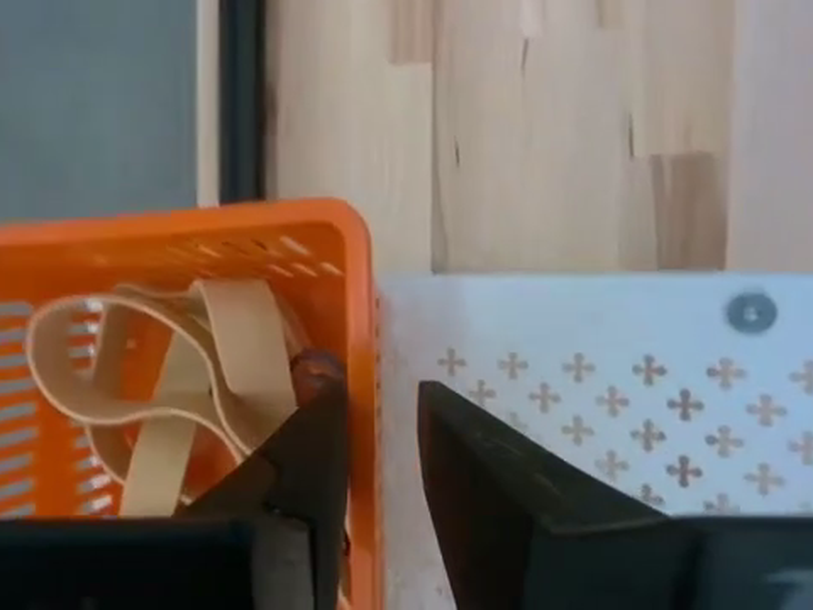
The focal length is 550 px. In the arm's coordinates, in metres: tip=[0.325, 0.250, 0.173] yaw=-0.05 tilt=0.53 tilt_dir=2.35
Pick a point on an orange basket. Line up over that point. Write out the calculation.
Orange basket: pixel (12, 466)
Where the gripper would land: (388, 406)
Error right in the image ≈ -0.111 m
Error up in the image ≈ -0.024 m
Image right, in the arm's axes = (cos(yaw), sin(yaw)) = (cos(-0.05), sin(-0.05)) = (0.999, -0.050)
Image up, in the arm's axes = (-sin(yaw), cos(yaw)) = (0.050, 0.999)
Move = error right × image right + error up × image up = -0.111 × (0.999, -0.050) + (-0.024) × (0.050, 0.999) = (-0.112, -0.018) m
Goal = tip + move = (0.325, 0.250) + (-0.112, -0.018) = (0.213, 0.232) m
Distance to move = √((-0.112)² + (-0.018)²) = 0.113 m
Lined up to begin with (within 0.02 m)? 0.113 ≥ 0.02, so no
